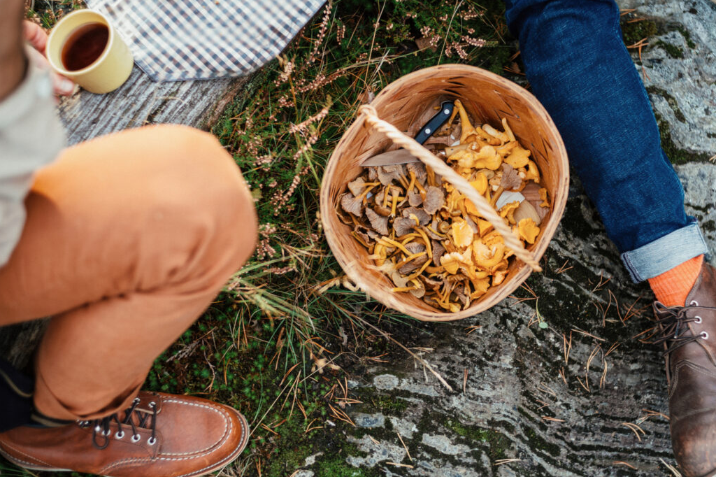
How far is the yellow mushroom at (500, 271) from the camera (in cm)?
228.3
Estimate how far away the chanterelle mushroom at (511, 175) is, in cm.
238.5
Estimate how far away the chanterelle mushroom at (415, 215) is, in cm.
239.8
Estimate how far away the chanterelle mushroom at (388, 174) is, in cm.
243.0
